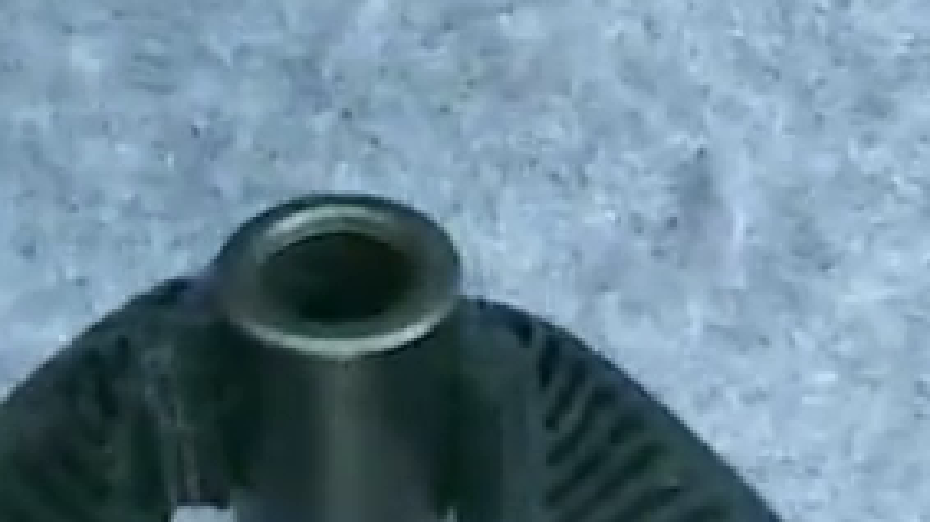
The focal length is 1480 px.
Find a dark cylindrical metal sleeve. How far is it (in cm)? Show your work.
Position in the image: (336, 287)
Endpoints: (231, 431), (448, 431)
Span in pixels = 448 - 231 = 217 px
Real span ≈ 1.6 cm
Depth = focal length * real span / span in pixels = 1480 * 1.6 / 217 = 10.9 cm
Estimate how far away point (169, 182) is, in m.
0.16
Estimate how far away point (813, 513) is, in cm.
16.0
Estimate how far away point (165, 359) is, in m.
0.11
